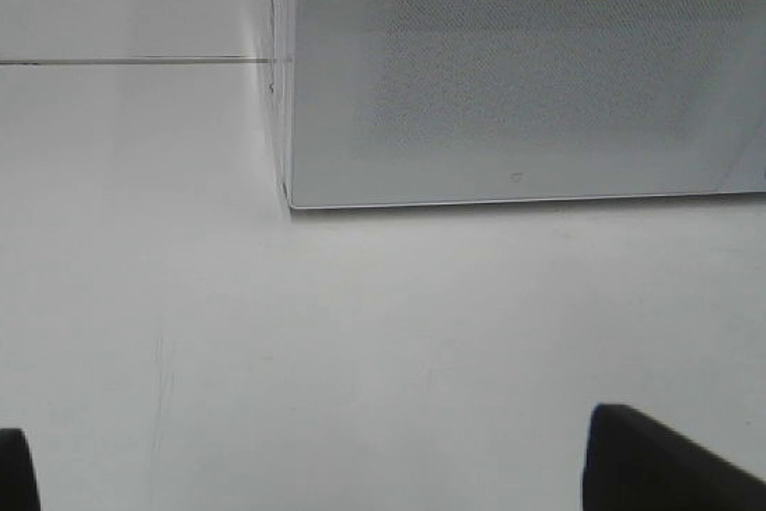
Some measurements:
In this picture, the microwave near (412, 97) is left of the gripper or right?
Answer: Looks like right.
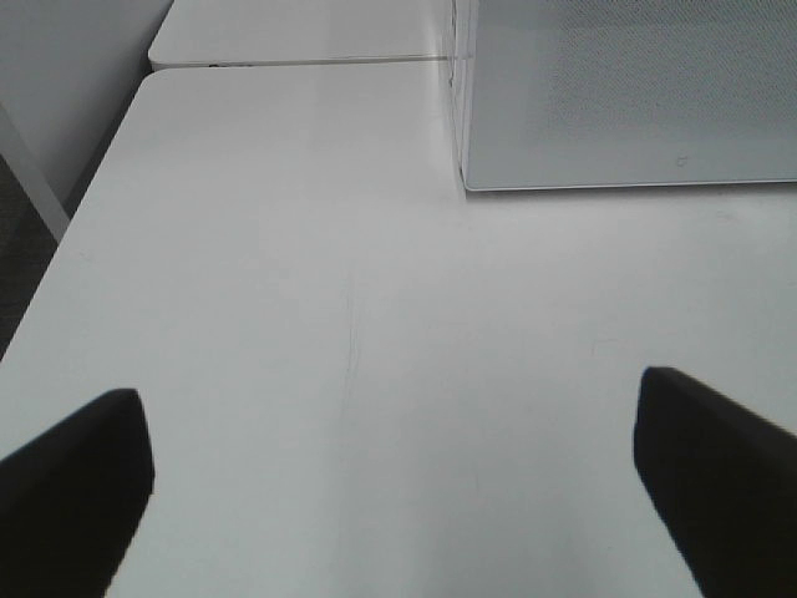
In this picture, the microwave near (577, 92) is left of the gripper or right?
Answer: Looks like right.
